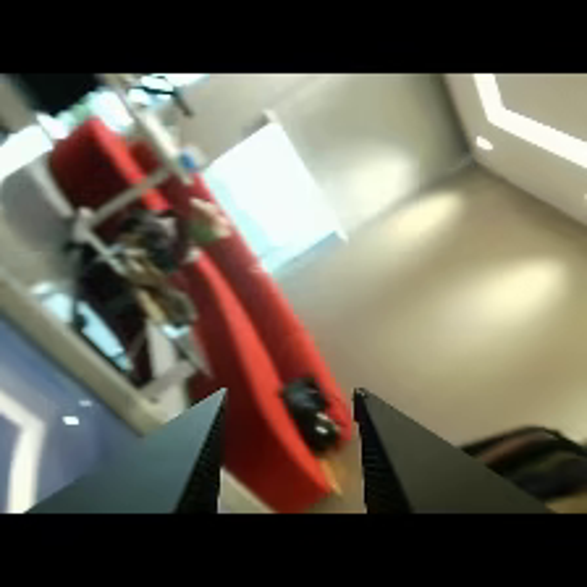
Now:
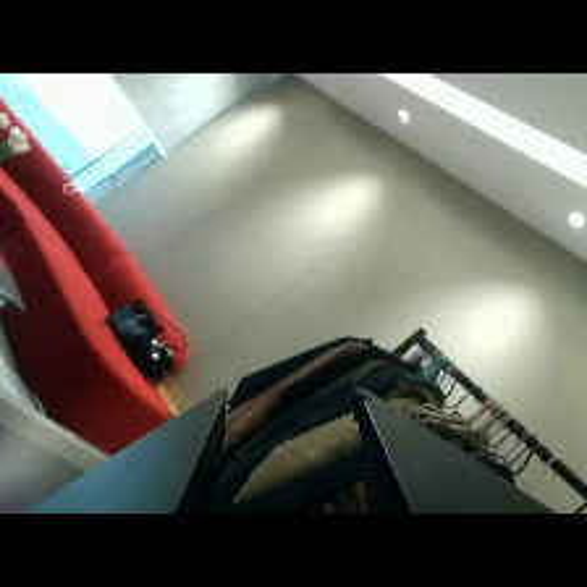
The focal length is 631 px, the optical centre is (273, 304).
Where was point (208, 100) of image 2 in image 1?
[390, 188]
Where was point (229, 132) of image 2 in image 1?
[409, 218]
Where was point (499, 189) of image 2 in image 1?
out of view
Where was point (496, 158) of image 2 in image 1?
out of view
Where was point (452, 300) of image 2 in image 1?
out of view
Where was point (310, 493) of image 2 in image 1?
out of view
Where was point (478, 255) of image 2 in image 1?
out of view
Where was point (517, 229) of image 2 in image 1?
out of view
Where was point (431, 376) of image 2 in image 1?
out of view
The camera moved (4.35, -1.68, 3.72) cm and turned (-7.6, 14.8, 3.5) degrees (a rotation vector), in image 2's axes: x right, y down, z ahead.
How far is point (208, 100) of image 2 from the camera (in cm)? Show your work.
Match in image 1: (390, 188)
Lens distortion: small
Corrected for the turn = (390, 188) rotated by (7.6, -14.8, -3.5) degrees = (217, 98)
Disparity in x = 217 - 208 = 9 px, too small to triangulate
Depth ~ 341.0 cm
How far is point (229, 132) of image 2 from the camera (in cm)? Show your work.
Match in image 1: (409, 218)
Lens distortion: small
Corrected for the turn = (409, 218) rotated by (7.6, -14.8, -3.5) degrees = (237, 130)
Disparity in x = 237 - 229 = 8 px, too small to triangulate
Depth ~ 336.0 cm
